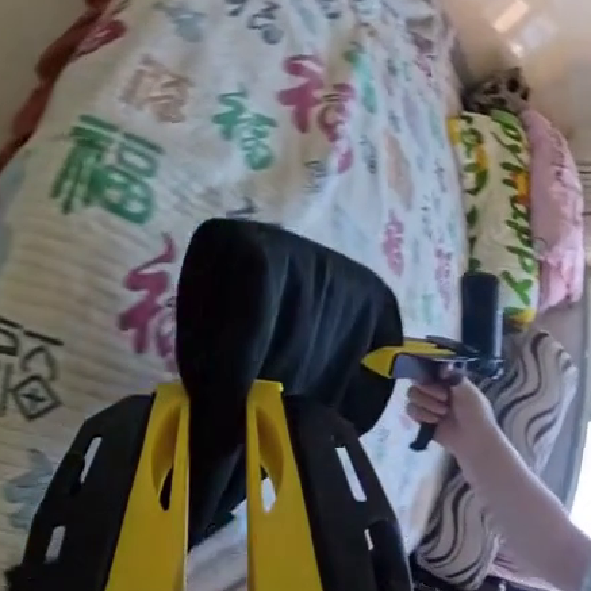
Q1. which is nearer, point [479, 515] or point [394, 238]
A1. Of point [479, 515] and point [394, 238], nearest the camera position is point [394, 238].

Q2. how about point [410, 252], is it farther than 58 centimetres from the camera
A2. yes

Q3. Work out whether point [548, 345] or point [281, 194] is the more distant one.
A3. Seen from the camera, of point [548, 345] and point [281, 194] the further one is point [548, 345].

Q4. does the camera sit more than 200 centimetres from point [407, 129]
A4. no

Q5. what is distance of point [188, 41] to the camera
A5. The distance from the camera to point [188, 41] is 36.8 centimetres.

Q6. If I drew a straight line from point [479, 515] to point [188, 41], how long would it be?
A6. The segment joining point [479, 515] and point [188, 41] has a length of 157.8 centimetres.

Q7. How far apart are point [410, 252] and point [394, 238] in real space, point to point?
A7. As the crow flies, point [410, 252] to point [394, 238] is 11.1 centimetres.

